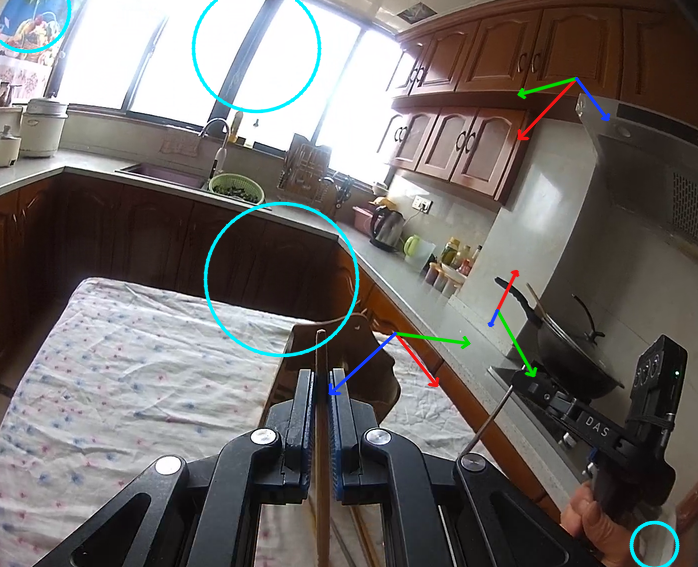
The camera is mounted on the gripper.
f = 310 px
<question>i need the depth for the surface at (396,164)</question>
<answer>~175cm</answer>
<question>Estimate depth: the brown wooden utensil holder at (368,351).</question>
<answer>~40cm</answer>
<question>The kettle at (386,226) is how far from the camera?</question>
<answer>~170cm</answer>
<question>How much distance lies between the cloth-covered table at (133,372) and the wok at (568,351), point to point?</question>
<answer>~90cm</answer>
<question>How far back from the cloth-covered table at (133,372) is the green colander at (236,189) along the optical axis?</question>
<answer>~122cm</answer>
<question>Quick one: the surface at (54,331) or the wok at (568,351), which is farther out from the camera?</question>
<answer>the wok at (568,351)</answer>
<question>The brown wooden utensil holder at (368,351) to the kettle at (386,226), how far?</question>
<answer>~137cm</answer>
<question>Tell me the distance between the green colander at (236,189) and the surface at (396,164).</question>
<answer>~94cm</answer>
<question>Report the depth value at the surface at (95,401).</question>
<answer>~27cm</answer>
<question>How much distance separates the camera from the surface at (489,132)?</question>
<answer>~115cm</answer>
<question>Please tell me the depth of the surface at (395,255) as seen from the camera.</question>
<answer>~169cm</answer>
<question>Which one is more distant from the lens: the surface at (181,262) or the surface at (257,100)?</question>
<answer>the surface at (257,100)</answer>
